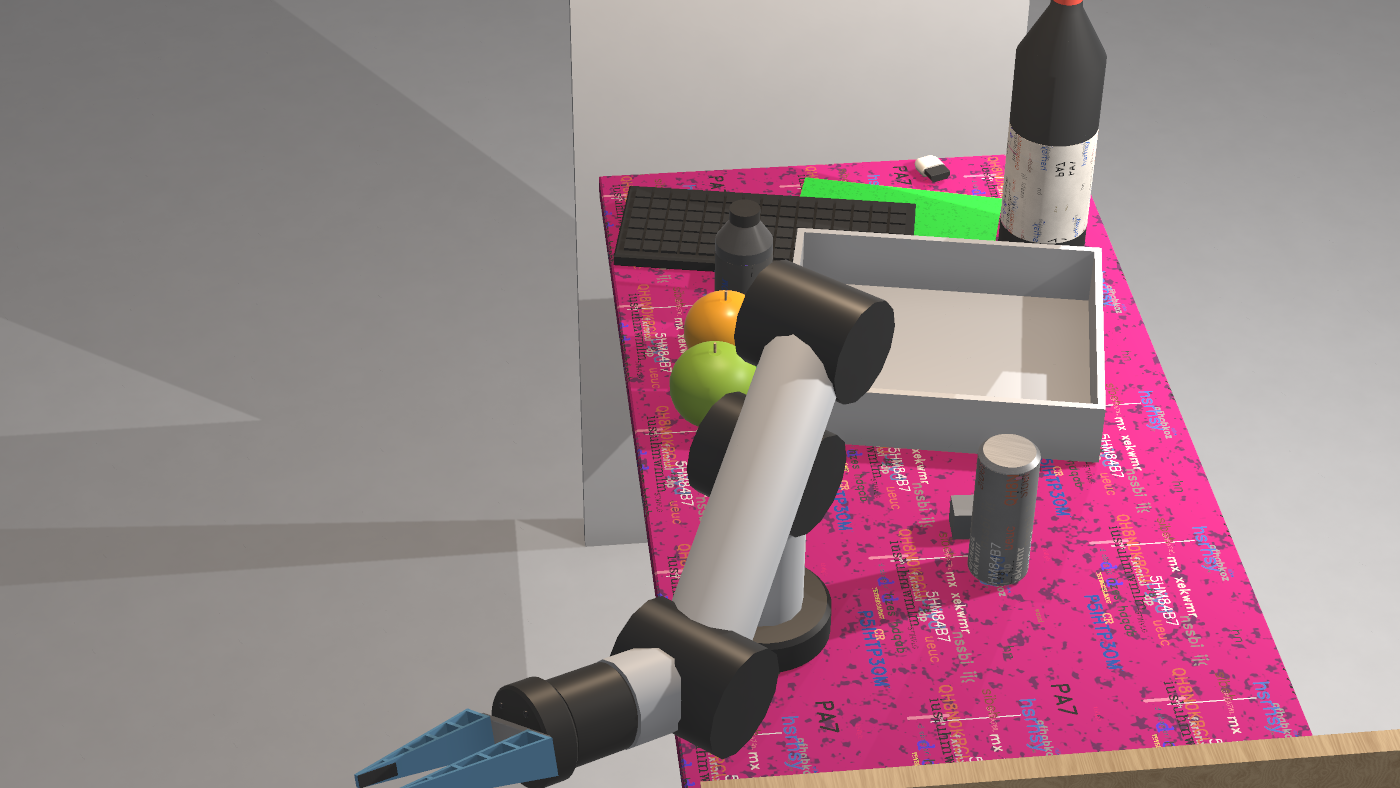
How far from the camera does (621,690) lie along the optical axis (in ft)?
6.043

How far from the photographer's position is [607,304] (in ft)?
10.531

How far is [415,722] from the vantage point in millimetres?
3192

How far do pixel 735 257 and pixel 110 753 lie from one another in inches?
45.40

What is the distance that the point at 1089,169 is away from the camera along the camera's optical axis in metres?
2.552

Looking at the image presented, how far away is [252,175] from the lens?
4159 mm

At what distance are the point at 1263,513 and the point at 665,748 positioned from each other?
0.927 m

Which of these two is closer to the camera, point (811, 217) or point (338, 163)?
point (811, 217)

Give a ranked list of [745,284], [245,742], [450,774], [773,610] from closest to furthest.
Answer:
[450,774] < [773,610] < [745,284] < [245,742]

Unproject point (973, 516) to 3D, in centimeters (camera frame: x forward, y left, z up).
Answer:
(221.6, -23.5, -10.5)

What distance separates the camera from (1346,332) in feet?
12.609

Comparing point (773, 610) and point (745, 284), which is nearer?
point (773, 610)

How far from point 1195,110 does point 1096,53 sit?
6.293 feet

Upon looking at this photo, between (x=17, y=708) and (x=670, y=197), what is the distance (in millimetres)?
1139

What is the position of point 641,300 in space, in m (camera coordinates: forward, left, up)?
(2.572, 0.058, 0.093)

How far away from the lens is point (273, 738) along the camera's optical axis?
3169 millimetres

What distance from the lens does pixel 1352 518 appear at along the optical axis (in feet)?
11.511
